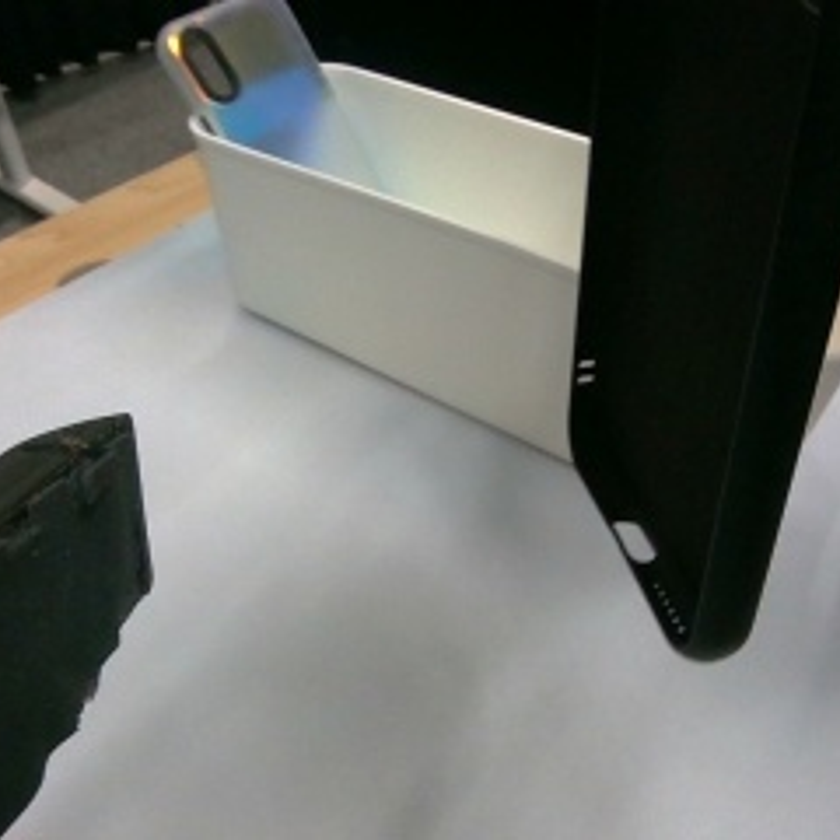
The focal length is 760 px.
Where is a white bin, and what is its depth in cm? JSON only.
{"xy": [407, 264], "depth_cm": 29.2}
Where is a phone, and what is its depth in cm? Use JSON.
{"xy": [246, 89], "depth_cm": 33.0}
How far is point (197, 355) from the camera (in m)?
0.355
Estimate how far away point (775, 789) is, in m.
0.227
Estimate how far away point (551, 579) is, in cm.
27.7
